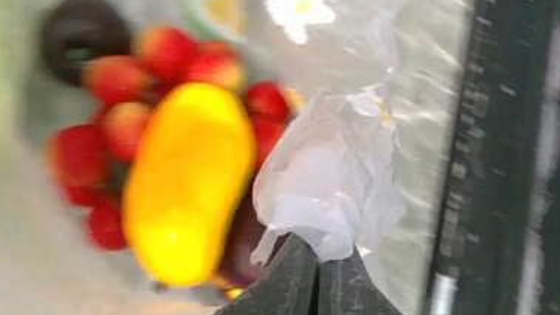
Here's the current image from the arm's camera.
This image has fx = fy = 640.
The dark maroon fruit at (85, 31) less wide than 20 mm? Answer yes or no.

No.

